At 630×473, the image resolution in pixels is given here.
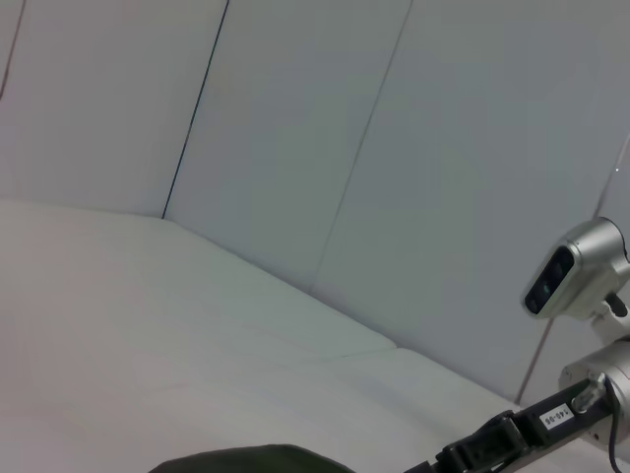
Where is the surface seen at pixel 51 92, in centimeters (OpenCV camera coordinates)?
(-41.2, -23.8, 97.0)

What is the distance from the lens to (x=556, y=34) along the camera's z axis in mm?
853

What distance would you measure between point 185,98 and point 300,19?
0.27 metres

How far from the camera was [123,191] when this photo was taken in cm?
115.2

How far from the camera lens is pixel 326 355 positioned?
0.77m

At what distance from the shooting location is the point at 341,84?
1.05m

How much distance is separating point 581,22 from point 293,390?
2.097 ft

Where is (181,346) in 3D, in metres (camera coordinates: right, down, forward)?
(-0.133, 0.111, 0.631)

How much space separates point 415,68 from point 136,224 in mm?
573

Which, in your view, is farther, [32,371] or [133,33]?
[133,33]

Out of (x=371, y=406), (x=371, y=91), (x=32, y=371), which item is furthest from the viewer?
(x=371, y=91)

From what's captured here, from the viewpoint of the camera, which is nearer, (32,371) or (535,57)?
(32,371)

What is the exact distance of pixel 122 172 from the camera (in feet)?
3.72

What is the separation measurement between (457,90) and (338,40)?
0.25 meters

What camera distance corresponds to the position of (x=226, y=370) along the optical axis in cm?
61.1

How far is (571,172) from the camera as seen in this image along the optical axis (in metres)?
0.83

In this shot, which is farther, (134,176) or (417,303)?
(134,176)

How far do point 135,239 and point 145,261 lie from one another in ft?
0.39

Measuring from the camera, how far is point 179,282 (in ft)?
2.81

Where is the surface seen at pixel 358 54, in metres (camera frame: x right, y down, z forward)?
(0.085, -0.318, 1.030)

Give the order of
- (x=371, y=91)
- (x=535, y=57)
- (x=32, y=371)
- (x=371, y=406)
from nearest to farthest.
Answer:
(x=32, y=371) → (x=371, y=406) → (x=535, y=57) → (x=371, y=91)

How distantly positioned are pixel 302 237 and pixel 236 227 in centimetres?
15.6

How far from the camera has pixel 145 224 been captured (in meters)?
1.15
